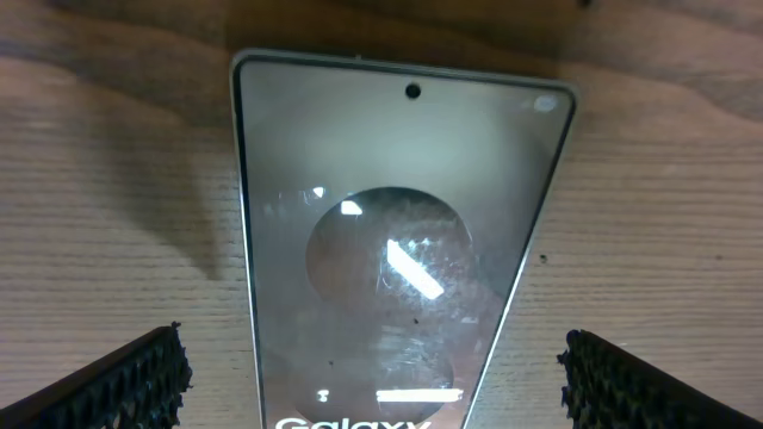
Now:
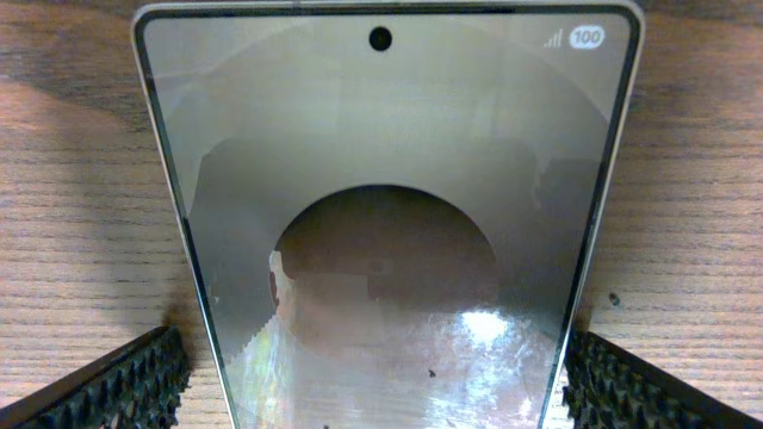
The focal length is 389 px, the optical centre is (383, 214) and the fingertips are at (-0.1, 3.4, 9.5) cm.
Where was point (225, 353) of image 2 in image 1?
[261, 303]
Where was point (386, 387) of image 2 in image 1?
[381, 331]
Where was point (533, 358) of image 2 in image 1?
[487, 311]
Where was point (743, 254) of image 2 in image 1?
[628, 228]
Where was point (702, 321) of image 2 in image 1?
[600, 274]
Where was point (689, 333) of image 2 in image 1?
[591, 282]
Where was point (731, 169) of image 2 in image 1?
[623, 170]
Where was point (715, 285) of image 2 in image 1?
[610, 249]
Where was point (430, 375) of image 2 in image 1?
[415, 323]
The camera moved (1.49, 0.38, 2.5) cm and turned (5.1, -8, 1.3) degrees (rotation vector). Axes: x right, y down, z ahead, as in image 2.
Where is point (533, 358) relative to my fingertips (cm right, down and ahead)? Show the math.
Same point in image 1: (487, 311)
Lens distortion: small, but the parallax is too slight for a reliable depth
Estimated depth ~ 9.4 cm
Right of the camera = (x - centre x) * depth / focal length = (533 - 383) * 9.4 / 389 = 3.6 cm
Down from the camera = (y - centre y) * depth / focal length = (358 - 214) * 9.4 / 389 = 3.5 cm
From the fingertips = (right, down, depth) - fingertips = (3.6, 3.5, 9.4) - (-0.1, 3.4, 9.5) = (3.7, 0.1, -0.1) cm
If I closed now, would that point be between the fingertips? maybe
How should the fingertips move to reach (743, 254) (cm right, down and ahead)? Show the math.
Same point in image 1: (628, 228)
Lens distortion: small
With the camera's turn undone = (628, 228) rotated by (-5.1, 8, -1.3) degrees = (715, 259)
Disparity in x = 715 - 743 = -28 px
Pixels from centre = 715 - 383 = 332 px
Depth = (focal length * move right - pixels from centre * move ahead) / disparity = (389 * 1.49 - 332 * 2.5) / (-28) = (579.61 - 830) / (-28) = -250.39 / (-28) = 8.9 cm
Right of the camera = (x - centre x) * depth / focal length = (743 - 383) * 8.9 / 389 = 8.2 cm
Down from the camera = (y - centre y) * depth / focal length = (254 - 214) * 8.9 / 389 = 0.9 cm
From the fingertips = (right, down, depth) - fingertips = (8.2, 0.9, 8.9) - (-0.1, 3.4, 9.5) = (8.3, -2.5, -0.6) cm
If I closed now, would that point be between the fingertips? no
